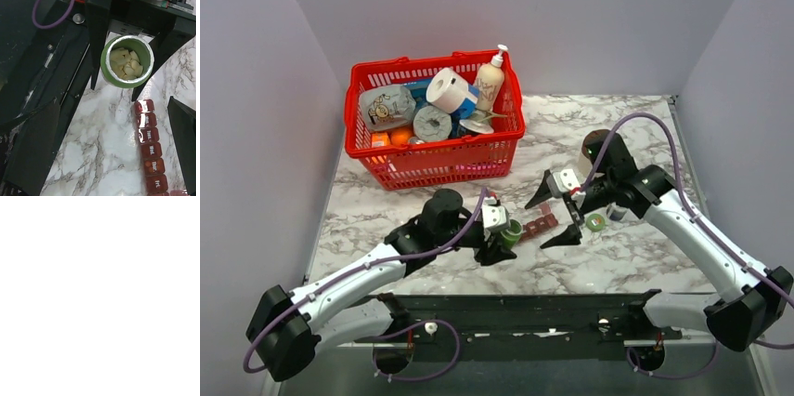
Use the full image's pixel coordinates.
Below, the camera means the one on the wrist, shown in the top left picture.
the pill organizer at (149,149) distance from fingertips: 249 mm
